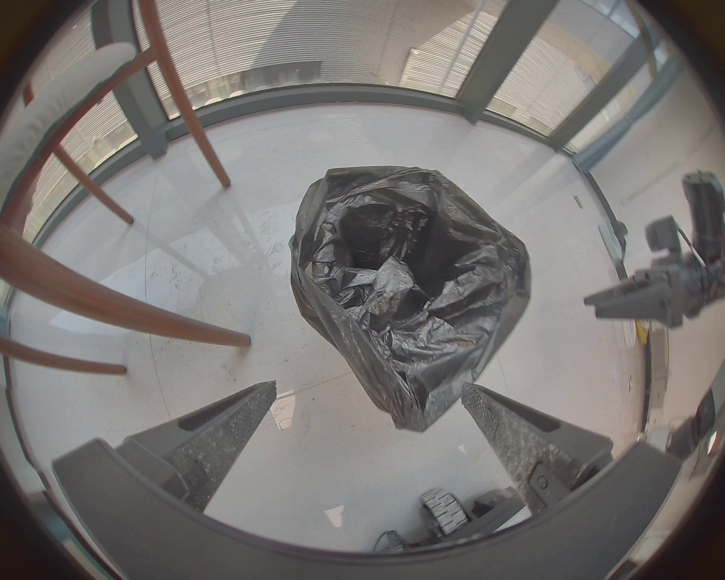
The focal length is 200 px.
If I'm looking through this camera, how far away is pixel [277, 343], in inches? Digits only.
14.7
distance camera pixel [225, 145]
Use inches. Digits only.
18.6
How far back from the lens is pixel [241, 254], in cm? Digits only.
40.4
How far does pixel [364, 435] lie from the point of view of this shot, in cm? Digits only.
36.0
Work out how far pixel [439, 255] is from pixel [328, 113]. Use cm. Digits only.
77.9
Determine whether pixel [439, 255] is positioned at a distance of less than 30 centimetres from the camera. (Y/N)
Y
